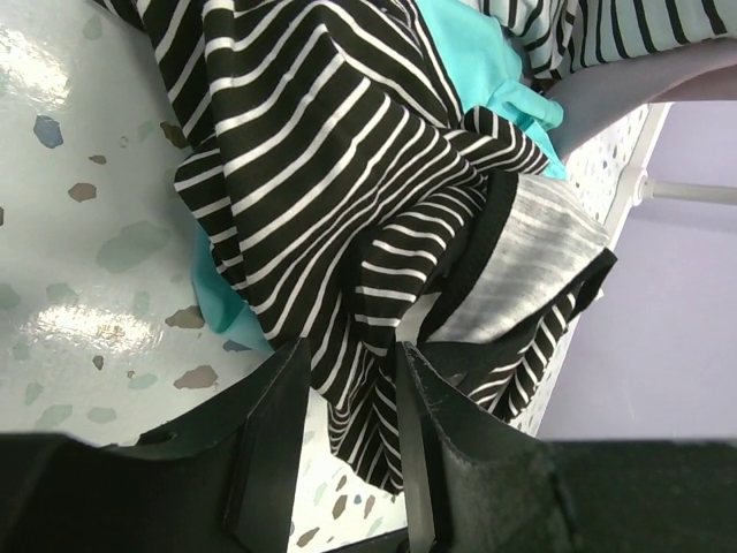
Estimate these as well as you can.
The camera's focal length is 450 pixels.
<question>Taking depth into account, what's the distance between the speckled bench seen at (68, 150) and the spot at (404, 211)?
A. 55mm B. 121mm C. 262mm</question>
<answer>B.</answer>
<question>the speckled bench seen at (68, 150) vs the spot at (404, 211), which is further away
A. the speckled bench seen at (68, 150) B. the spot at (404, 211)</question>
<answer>B.</answer>
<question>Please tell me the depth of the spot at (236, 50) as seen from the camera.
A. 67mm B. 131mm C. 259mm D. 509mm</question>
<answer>B.</answer>
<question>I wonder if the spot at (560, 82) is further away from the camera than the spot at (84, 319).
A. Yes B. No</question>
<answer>A.</answer>
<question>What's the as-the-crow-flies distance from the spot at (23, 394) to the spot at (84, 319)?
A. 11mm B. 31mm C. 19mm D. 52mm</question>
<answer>B.</answer>
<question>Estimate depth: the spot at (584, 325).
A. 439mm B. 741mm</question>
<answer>B.</answer>
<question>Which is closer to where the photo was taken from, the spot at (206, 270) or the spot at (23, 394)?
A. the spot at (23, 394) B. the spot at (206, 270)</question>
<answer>A.</answer>
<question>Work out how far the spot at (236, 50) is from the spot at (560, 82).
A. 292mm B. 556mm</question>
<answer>A.</answer>
